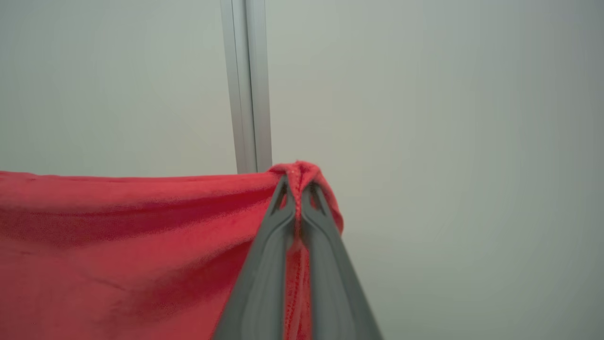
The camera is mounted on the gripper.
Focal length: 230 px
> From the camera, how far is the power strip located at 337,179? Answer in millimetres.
not found
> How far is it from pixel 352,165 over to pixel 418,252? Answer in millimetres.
218
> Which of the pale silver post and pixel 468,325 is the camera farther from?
pixel 468,325
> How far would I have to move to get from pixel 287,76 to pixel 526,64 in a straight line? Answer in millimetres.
362
